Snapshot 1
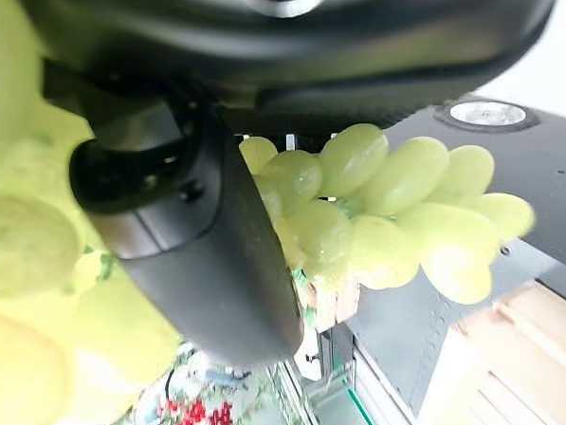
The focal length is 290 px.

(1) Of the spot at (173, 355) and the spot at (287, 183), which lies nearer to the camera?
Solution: The spot at (173, 355).
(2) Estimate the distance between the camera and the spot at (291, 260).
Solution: ~9.0 centimeters.
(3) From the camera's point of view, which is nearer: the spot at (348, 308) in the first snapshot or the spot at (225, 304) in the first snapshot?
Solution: The spot at (225, 304) in the first snapshot.
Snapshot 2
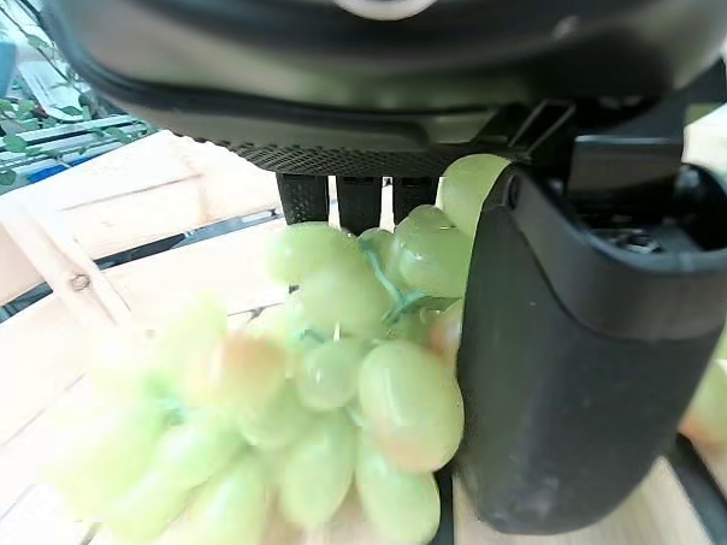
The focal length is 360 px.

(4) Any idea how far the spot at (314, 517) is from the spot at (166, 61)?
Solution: ~9.7 centimeters.
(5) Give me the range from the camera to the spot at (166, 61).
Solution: ~5.3 centimeters.
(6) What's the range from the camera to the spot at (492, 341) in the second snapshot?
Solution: ~6.7 centimeters.
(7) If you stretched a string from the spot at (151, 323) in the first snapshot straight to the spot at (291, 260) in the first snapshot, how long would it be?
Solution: ~4.3 centimeters.
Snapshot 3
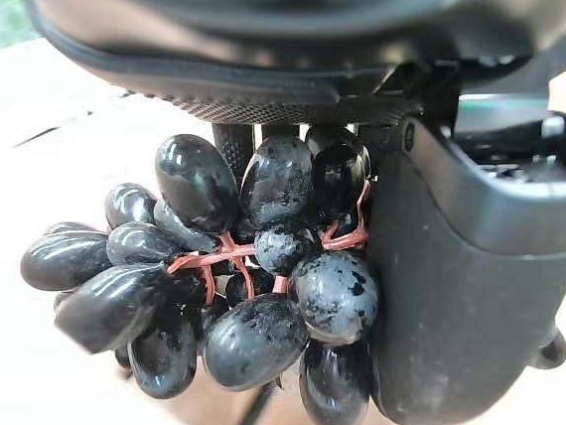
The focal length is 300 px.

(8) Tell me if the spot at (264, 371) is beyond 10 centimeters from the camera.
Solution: No.
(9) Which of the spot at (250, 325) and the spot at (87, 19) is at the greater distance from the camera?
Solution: The spot at (250, 325).
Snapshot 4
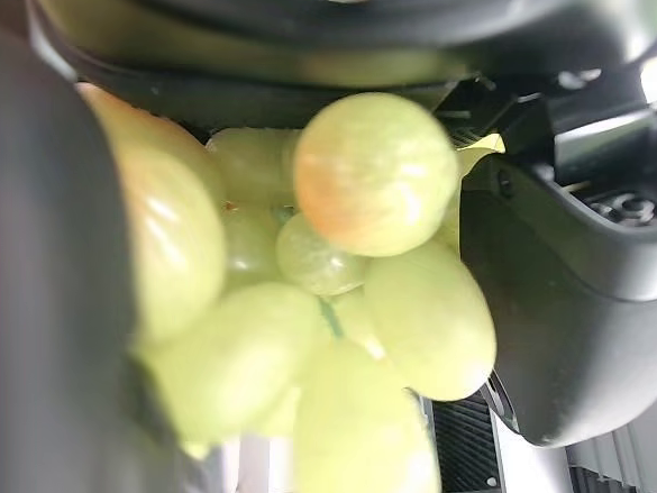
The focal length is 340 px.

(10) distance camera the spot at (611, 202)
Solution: ~4.9 centimeters.
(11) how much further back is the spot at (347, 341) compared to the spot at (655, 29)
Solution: ~3.0 centimeters.
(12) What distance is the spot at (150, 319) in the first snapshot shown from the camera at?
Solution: ~6.6 centimeters.
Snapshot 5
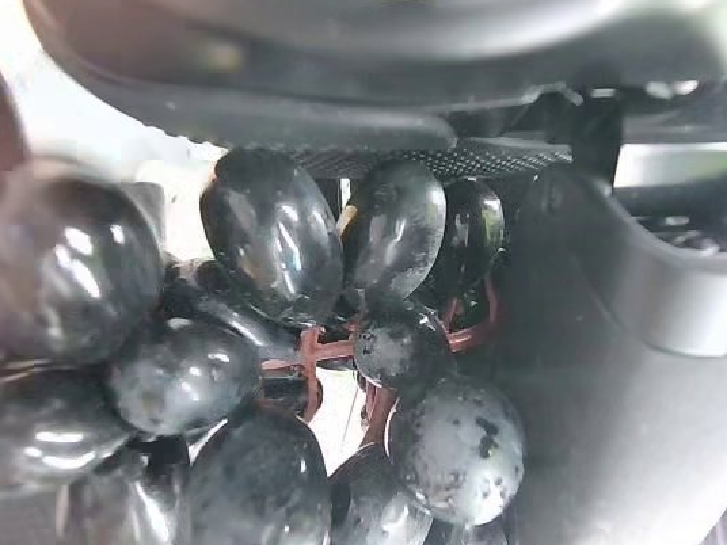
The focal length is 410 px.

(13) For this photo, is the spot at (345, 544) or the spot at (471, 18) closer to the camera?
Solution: The spot at (471, 18).
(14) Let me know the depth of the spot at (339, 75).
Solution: ~5.4 centimeters.
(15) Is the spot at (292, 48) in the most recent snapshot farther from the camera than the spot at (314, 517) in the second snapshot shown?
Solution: No.
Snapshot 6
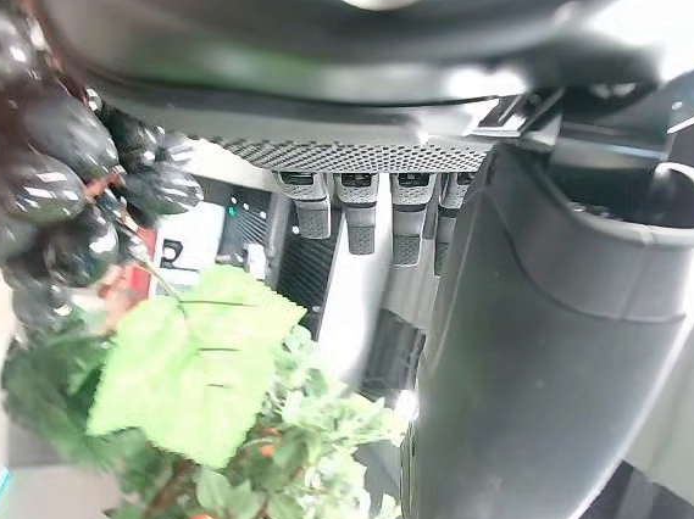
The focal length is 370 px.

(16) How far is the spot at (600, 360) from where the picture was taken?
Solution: ~4.9 centimeters.
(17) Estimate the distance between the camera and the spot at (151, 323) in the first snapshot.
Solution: ~6.6 centimeters.
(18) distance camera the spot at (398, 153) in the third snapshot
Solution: ~5.9 centimeters.
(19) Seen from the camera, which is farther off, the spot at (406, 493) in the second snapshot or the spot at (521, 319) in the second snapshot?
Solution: The spot at (406, 493) in the second snapshot.
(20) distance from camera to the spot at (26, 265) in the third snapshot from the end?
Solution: ~5.5 centimeters.
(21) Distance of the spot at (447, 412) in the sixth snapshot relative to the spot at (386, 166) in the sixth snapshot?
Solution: ~6.1 centimeters.
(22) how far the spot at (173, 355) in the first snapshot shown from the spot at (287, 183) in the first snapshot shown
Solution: ~5.9 centimeters.
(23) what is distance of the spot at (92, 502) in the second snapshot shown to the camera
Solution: ~9.4 centimeters.
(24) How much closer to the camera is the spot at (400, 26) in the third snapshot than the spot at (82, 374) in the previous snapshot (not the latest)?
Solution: 2.8 centimeters.
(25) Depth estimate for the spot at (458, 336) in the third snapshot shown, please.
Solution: ~5.2 centimeters.
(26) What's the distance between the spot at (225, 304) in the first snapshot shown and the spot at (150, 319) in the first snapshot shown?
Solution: ~1.9 centimeters.
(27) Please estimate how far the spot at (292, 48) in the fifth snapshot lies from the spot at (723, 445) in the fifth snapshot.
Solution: ~7.9 centimeters.
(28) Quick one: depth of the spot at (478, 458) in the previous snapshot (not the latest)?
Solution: ~6.2 centimeters.
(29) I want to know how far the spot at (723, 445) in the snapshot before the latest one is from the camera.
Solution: ~5.4 centimeters.
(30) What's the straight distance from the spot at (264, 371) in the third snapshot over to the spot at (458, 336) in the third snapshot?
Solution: ~4.2 centimeters.
